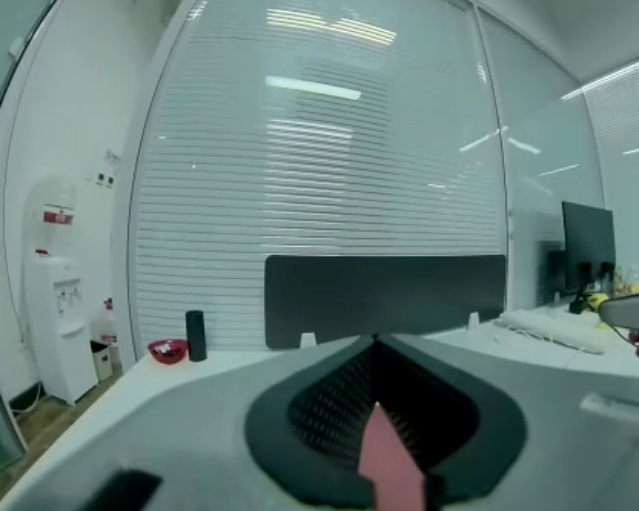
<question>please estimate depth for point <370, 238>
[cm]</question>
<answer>Approximately 62.7 cm.</answer>
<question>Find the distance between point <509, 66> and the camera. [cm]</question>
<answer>66.9 cm, roughly.</answer>
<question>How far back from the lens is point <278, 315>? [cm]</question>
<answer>It's about 57.9 cm away.</answer>
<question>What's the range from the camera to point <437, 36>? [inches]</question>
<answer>Roughly 24.1 in from the viewpoint.</answer>
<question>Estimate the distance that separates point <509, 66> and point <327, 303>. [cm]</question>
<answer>I'd say 137.1 cm.</answer>
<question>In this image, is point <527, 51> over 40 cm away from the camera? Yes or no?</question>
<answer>yes</answer>
